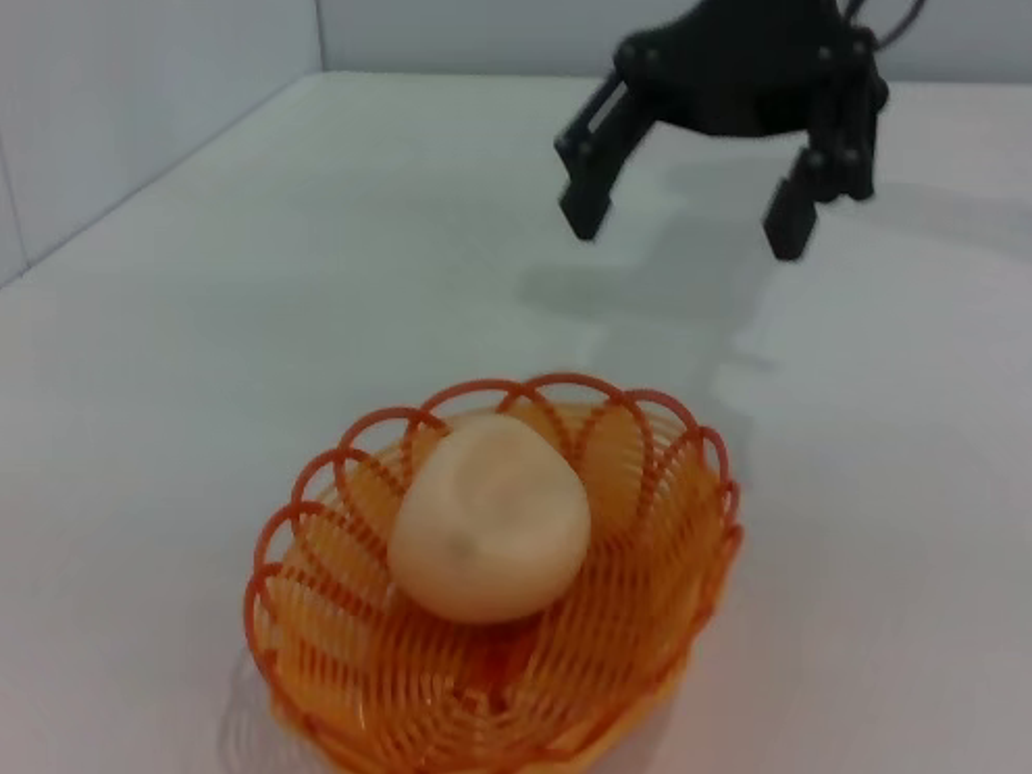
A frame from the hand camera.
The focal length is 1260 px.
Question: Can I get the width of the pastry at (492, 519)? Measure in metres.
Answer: About 0.056 metres across.

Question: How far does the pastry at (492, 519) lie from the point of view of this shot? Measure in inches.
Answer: The depth is 14.7 inches.

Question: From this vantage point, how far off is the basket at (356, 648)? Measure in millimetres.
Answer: It's 364 millimetres away.

